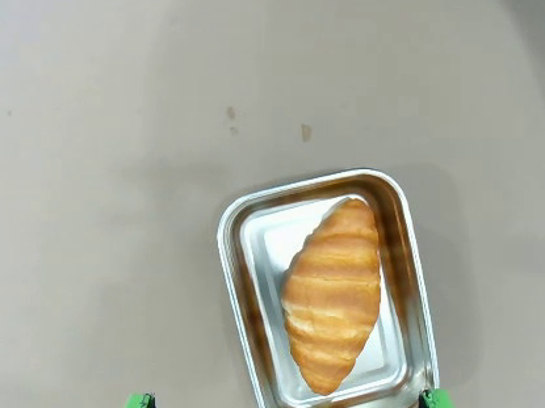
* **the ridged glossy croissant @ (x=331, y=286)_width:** 6.8 centimetres
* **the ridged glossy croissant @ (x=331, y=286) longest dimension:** 13.1 centimetres
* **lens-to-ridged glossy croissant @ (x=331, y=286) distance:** 32.0 centimetres
